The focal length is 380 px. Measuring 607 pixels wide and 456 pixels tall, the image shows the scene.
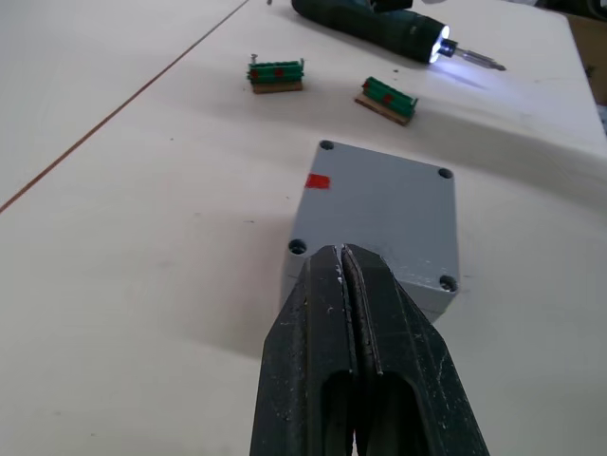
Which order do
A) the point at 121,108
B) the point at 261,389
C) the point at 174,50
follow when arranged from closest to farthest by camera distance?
the point at 261,389
the point at 121,108
the point at 174,50

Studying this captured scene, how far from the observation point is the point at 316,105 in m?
0.311

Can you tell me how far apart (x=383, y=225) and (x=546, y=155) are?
0.736 ft

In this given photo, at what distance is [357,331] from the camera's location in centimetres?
6.7

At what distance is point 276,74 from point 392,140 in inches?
4.30

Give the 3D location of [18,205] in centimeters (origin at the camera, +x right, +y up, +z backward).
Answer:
(-17.1, 1.2, -22.1)

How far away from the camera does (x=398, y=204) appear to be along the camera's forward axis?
17.3 centimetres

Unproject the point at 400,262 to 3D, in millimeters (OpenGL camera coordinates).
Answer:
(40, -15, -152)

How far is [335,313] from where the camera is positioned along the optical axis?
6.7 cm

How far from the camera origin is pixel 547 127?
328 mm

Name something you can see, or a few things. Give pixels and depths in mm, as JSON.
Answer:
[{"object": "lid", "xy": [384, 205], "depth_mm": 172}, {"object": "electric screwdriver", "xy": [370, 20], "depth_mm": 367}]

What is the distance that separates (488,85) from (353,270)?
359mm

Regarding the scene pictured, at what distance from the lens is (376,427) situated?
0.203 feet

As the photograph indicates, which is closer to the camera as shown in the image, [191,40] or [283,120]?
[283,120]

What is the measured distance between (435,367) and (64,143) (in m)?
0.282

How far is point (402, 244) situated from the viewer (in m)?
0.158

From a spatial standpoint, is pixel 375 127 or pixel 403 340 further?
pixel 375 127

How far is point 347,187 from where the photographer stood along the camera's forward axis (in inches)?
7.00
